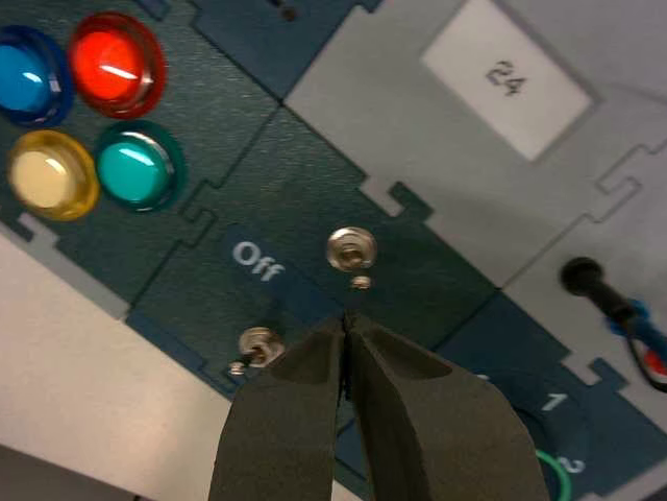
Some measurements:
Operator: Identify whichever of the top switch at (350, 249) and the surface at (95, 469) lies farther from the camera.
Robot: the surface at (95, 469)
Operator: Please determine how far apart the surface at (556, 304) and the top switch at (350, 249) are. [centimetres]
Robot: around 7.6 centimetres
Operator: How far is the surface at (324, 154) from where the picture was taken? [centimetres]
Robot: around 15.0 centimetres
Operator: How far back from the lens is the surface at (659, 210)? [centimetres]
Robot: around 14.7 centimetres
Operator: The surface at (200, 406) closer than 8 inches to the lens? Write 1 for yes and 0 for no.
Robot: 0
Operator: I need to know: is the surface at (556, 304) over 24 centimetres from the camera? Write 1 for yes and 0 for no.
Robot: 0
